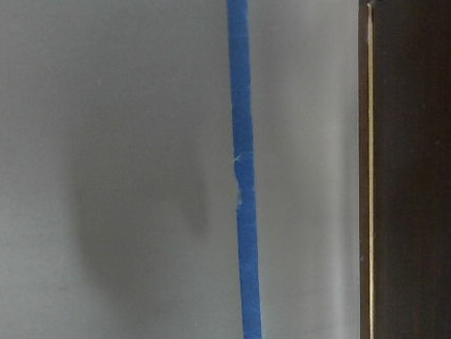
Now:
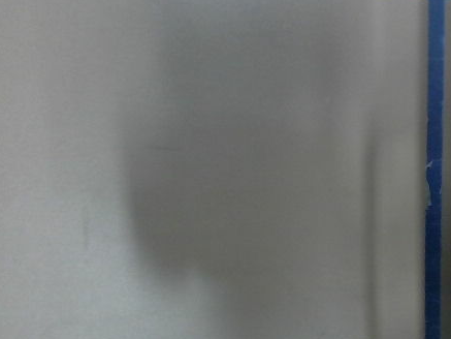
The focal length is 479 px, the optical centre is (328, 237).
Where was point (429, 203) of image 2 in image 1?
[240, 201]
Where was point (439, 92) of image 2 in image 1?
[244, 74]
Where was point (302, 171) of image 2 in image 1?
[71, 167]
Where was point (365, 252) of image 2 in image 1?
[163, 261]
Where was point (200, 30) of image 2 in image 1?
out of view
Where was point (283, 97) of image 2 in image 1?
[36, 77]
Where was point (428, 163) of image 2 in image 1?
[236, 157]
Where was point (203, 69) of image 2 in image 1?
out of view
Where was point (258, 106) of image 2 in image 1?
[2, 88]
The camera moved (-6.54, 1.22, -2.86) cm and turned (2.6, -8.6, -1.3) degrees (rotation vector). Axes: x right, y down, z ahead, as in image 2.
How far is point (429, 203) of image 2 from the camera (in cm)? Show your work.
In image 1: (240, 201)
Lens distortion: small
Corrected for the turn = (240, 201) rotated by (-2.6, 8.6, 1.3) degrees = (314, 222)
Shift in x = 314 - 429 = -115 px
Pixels from centre = 314 - 328 = -14 px
Depth = (focal length * move right - pixels from centre * move ahead) / shift = (479 * (-6.54) - (-14) * (-2.86)) / (-115) = (-3132.66 - 40.04) / (-115) = -3172.7 / (-115) = 27.6 cm
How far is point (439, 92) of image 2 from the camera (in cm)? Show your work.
In image 1: (244, 74)
Lens distortion: small
Corrected for the turn = (244, 74) rotated by (-2.6, 8.6, 1.3) degrees = (321, 99)
Shift in x = 321 - 439 = -118 px
Pixels from centre = 321 - 328 = -7 px
Depth = (focal length * move right - pixels from centre * move ahead) / shift = (479 * (-6.54) - (-7) * (-2.86)) / (-118) = (-3132.66 - 20.02) / (-118) = -3152.68 / (-118) = 26.7 cm
